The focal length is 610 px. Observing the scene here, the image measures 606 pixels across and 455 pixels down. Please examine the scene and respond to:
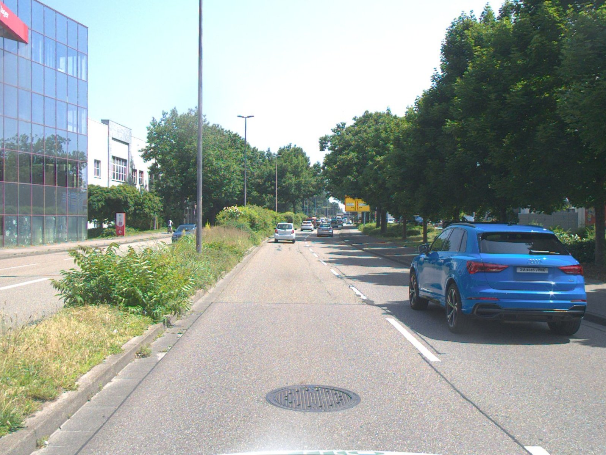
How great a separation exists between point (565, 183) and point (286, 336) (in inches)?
544

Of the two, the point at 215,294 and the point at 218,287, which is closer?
the point at 215,294

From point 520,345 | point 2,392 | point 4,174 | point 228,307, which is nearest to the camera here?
point 2,392

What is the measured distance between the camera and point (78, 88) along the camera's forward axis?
174 ft

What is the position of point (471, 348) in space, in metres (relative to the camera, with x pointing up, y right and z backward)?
(-1.49, 2.18, -7.93)

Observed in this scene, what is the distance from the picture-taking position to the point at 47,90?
49013mm

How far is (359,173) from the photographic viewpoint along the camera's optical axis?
5748 centimetres

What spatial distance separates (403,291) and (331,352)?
7976 millimetres

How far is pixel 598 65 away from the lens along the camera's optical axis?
39.3 ft

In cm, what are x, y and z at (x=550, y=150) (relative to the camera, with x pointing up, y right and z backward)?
(208, 708, -1744)

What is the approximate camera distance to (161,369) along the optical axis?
260 inches

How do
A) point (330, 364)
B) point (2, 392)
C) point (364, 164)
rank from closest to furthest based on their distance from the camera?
point (2, 392), point (330, 364), point (364, 164)

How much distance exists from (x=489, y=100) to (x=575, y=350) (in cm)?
1245

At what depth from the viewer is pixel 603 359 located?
736 cm

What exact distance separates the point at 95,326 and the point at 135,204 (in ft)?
205

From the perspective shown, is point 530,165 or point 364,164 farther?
point 364,164

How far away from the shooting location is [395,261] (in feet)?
94.0

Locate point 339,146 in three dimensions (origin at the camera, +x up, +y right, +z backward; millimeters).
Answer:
(7232, 3488, -57415)

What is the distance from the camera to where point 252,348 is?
25.2 ft

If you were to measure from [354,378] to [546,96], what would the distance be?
48.6 ft

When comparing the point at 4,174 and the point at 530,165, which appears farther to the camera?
the point at 4,174

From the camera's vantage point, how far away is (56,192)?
5013 cm

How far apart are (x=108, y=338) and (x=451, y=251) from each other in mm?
5670
